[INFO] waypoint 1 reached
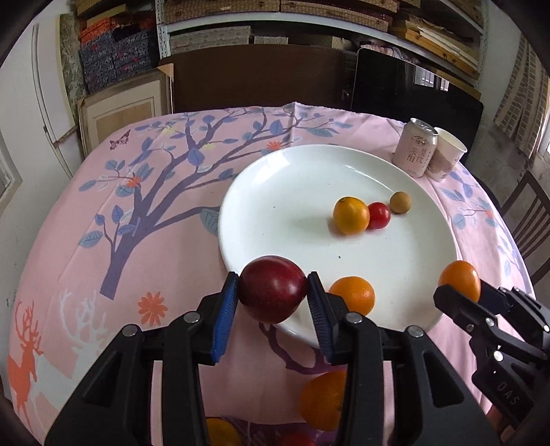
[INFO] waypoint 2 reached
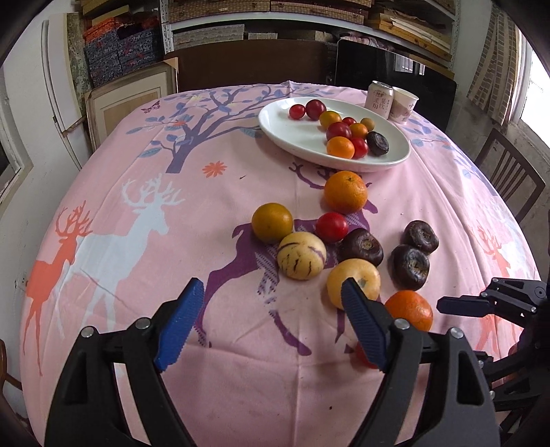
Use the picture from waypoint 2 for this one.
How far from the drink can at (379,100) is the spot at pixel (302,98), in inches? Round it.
7
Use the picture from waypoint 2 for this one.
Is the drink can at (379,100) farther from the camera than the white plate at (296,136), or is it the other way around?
drink can
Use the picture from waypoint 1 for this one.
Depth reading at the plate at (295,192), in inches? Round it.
10
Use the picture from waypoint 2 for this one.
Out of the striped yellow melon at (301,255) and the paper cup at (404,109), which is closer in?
striped yellow melon
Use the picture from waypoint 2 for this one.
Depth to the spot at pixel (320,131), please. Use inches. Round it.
13
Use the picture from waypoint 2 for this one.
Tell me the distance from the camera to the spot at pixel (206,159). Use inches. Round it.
11
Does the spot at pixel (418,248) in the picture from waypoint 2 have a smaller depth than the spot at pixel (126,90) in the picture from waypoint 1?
yes
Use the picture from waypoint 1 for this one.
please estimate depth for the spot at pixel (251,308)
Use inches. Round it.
4
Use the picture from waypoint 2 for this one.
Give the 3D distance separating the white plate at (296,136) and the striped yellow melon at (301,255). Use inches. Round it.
9
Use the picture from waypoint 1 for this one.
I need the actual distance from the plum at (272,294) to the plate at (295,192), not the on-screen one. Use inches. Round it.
6
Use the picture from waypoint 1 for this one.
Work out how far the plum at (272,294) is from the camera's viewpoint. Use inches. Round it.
4
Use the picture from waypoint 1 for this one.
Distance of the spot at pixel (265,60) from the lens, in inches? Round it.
30
